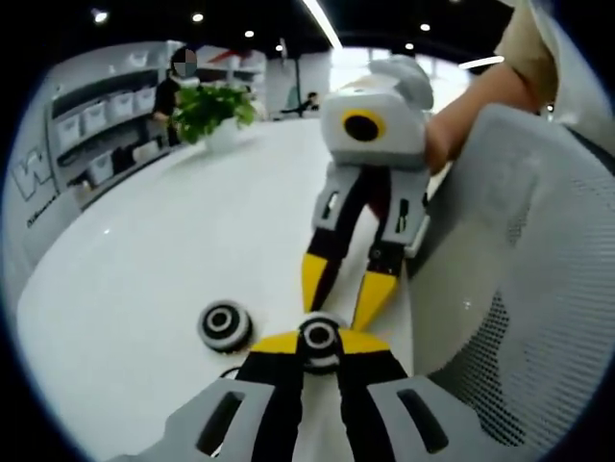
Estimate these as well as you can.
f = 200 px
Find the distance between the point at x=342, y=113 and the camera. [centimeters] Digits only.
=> 11.2
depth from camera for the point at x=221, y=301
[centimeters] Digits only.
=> 14.8
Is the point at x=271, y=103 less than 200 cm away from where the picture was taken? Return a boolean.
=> False
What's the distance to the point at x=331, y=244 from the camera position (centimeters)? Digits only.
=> 15.2
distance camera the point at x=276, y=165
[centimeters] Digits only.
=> 47.5
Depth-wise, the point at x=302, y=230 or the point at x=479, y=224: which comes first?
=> point at x=479, y=224
